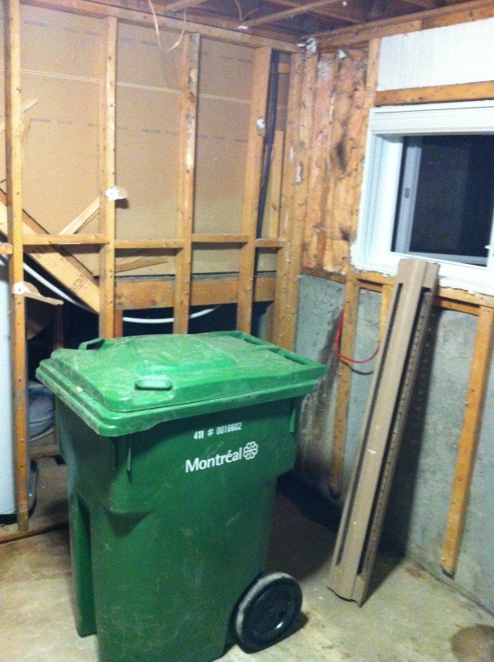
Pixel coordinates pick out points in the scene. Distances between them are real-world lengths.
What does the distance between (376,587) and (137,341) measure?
1630 millimetres

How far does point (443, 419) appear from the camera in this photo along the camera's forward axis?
2.87m

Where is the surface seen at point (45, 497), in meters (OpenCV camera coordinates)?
(-1.13, 0.94, 3.44)

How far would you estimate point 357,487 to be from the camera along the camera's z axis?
112 inches

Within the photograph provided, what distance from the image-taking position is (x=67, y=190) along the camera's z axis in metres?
3.01

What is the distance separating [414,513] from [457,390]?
2.29ft

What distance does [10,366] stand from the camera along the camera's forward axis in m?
2.99

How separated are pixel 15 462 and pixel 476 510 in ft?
7.34

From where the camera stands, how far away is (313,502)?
11.7ft

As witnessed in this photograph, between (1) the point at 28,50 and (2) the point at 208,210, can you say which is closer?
(1) the point at 28,50

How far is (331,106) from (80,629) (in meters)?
2.81

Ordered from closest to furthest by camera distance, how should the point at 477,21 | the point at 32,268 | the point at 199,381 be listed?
the point at 199,381, the point at 477,21, the point at 32,268

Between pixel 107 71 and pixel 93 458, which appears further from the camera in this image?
pixel 107 71

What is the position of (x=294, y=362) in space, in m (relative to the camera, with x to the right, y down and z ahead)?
(0.19, 0.13, 2.46)

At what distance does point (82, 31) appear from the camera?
286 centimetres

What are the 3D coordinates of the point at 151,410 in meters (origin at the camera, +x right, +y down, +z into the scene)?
(-0.30, 0.25, 1.91)

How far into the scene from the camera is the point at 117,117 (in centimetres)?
303

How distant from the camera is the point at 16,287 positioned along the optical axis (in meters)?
2.86

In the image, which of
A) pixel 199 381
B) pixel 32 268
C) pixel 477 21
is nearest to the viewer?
pixel 199 381

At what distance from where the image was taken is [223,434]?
2121 millimetres

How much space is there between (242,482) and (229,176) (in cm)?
190

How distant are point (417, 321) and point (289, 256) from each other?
112 centimetres

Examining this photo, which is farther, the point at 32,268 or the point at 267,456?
the point at 32,268
